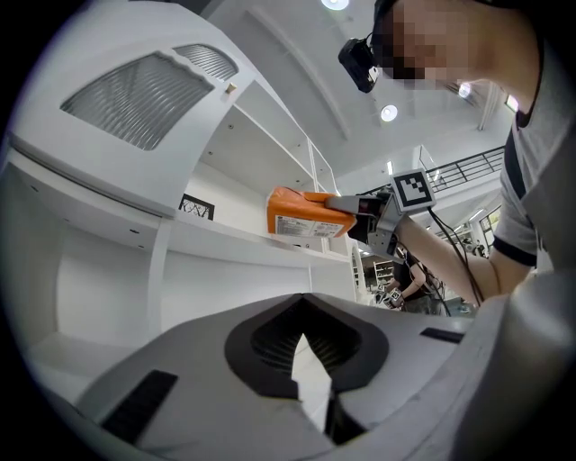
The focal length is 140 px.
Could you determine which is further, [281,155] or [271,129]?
[271,129]

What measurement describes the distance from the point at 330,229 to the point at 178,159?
0.891 feet

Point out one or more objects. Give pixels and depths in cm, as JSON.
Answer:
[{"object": "pack", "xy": [301, 217], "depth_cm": 23.5}]

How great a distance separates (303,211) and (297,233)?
62 mm

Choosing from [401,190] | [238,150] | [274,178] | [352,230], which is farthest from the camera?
[274,178]

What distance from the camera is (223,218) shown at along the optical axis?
433mm

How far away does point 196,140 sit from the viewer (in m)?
0.16

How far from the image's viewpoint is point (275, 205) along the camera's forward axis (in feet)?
0.72

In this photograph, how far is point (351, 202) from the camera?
0.22 metres

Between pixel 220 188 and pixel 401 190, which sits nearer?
pixel 401 190

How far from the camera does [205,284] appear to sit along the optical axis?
33.4 centimetres

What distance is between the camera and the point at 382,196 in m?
0.20

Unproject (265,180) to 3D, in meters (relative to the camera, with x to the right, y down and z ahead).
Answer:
(-0.114, -0.212, 0.548)

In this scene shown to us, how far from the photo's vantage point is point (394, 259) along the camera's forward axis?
0.20 meters

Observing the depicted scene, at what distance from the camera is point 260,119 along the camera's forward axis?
0.54m

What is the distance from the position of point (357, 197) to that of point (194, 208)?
421 millimetres

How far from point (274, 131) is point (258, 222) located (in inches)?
19.18

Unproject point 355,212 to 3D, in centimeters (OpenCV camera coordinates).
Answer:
(11.0, -3.2, 22.1)
